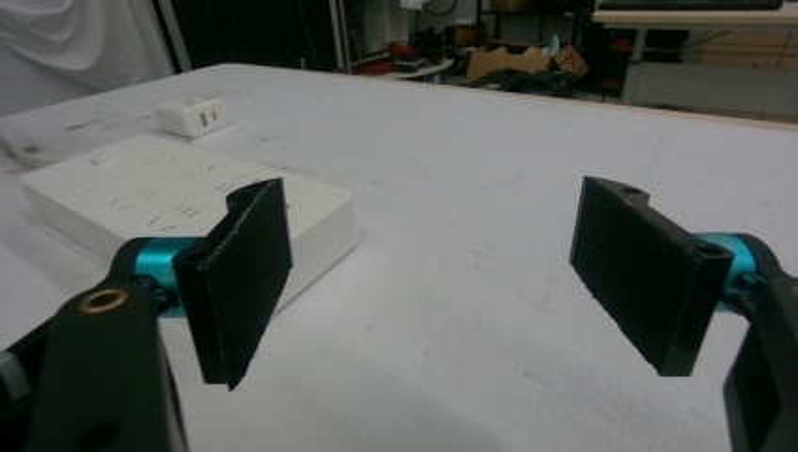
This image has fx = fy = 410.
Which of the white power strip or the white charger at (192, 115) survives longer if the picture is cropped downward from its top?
the white power strip
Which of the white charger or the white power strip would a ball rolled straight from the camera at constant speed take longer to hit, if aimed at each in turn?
the white charger
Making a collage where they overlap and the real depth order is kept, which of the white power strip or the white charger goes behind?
the white charger
